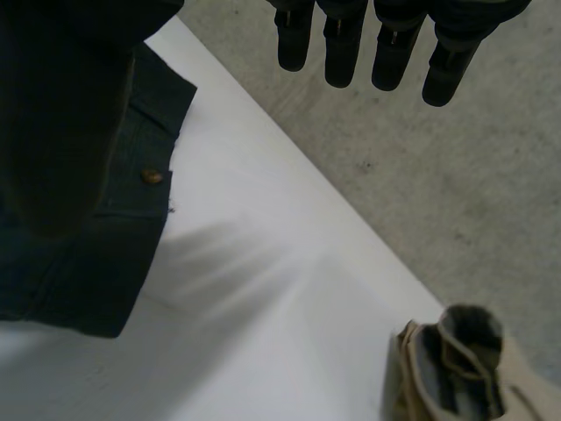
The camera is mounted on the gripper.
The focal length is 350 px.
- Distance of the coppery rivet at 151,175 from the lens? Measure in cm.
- That's 24.4 cm.
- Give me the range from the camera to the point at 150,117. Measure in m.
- Around 0.328 m.
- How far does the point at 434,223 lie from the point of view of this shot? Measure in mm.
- Depth: 623 mm.
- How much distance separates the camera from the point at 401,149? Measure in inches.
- Maybe 24.7 in.
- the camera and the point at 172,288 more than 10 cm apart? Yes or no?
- Yes
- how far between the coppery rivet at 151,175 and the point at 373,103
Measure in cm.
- About 50.3 cm, straight-line.
